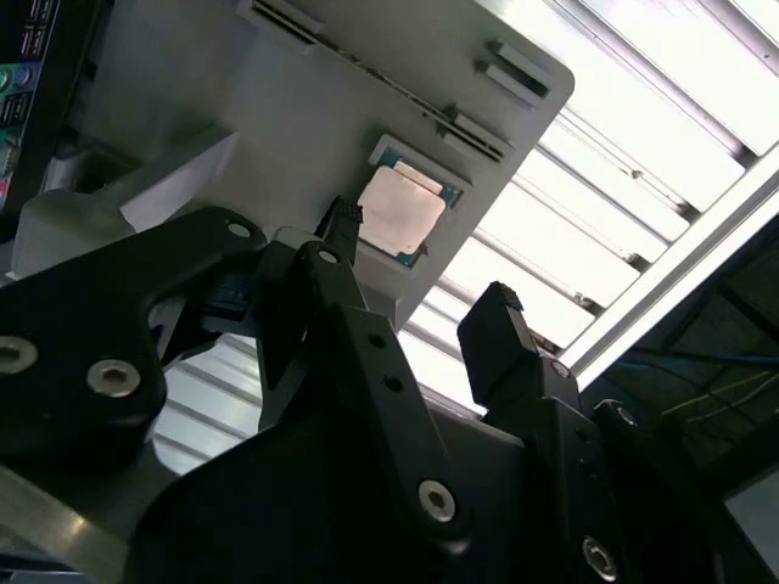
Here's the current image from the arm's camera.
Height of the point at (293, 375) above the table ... 7.5 inches
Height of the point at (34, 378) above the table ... 8.8 inches
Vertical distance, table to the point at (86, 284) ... 8.0 inches
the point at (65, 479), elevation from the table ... 9.1 inches
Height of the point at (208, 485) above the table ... 9.0 inches
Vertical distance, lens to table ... 10.6 inches
